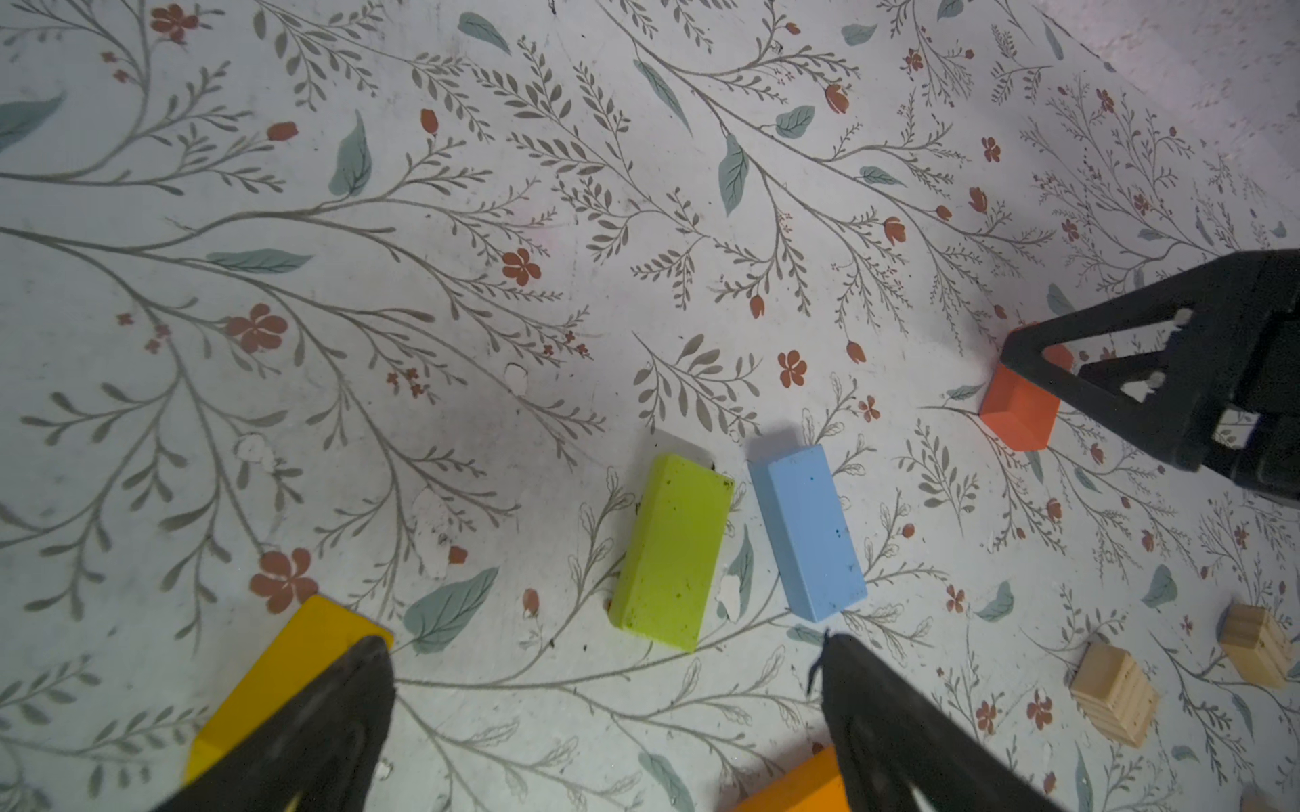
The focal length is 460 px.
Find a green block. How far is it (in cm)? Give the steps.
Location: (665, 579)
Endpoints: (632, 538), (715, 563)
Span in the image = sqrt((715 - 632)^2 + (563 - 538)^2) = 87 px
True span: about 3.2 cm
Depth = focal length * true span / span in the image = 460 * 3.2 / 87 = 16.9 cm
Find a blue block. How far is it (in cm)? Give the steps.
Location: (796, 494)
Endpoints: (772, 545), (845, 523)
Span in the image = sqrt((845 - 772)^2 + (545 - 523)^2) = 76 px
True span: about 3.2 cm
Depth = focal length * true span / span in the image = 460 * 3.2 / 76 = 19.4 cm
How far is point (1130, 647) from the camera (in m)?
0.246
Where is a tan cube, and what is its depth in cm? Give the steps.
Location: (1112, 691)
Endpoints: (1099, 730), (1133, 657)
Span in the image = sqrt((1133 - 1099)^2 + (730 - 657)^2) = 81 px
True span: about 3.7 cm
Depth = focal length * true span / span in the image = 460 * 3.7 / 81 = 21.0 cm
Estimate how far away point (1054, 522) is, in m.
0.245
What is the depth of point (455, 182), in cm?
17.9
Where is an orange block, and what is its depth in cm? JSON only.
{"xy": [1017, 410], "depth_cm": 23.0}
